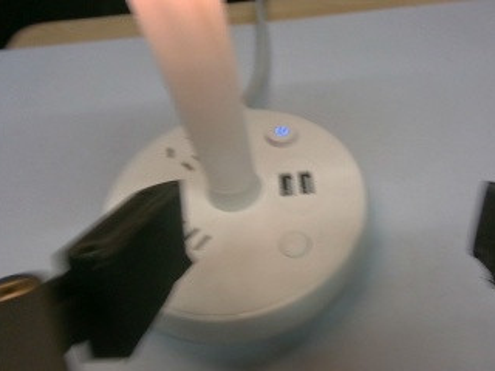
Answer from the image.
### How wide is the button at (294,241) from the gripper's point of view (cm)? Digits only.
1.2

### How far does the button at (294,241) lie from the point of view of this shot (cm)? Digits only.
13.3

